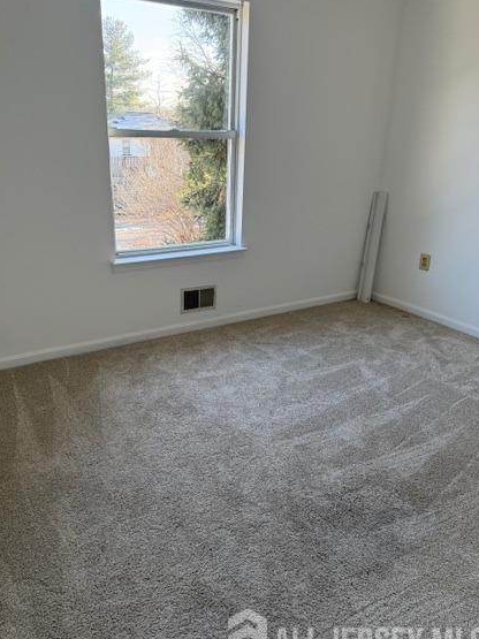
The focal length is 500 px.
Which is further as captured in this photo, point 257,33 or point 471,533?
point 257,33

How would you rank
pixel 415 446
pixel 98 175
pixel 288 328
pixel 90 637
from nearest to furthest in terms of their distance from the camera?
pixel 90 637 < pixel 415 446 < pixel 98 175 < pixel 288 328

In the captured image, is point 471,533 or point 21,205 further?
point 21,205

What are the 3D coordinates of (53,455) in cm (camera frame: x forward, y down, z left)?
(202, 55, 75)

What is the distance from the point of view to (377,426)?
2300 millimetres

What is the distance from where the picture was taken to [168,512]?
1.74 m

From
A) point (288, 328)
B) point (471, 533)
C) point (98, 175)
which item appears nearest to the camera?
point (471, 533)

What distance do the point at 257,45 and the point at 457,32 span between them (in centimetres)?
128

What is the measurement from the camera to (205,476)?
1.93 metres

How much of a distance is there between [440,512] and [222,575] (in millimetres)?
818

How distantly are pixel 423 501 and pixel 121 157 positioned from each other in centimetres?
224

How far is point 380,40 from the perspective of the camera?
11.3 feet

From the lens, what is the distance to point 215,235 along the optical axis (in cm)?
329

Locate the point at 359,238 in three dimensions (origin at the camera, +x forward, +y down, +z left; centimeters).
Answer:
(387, -62, -92)

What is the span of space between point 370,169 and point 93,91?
6.79ft

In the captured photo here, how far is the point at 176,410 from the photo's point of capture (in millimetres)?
2367

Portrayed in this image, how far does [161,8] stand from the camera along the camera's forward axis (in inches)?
105

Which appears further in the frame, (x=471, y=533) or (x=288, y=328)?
(x=288, y=328)

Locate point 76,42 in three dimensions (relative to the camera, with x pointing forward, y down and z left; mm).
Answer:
(2431, -1332, 782)

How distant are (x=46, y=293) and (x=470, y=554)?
228 centimetres

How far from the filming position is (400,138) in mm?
3625

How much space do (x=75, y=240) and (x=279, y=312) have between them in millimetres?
1538

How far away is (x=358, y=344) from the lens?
3.16 metres
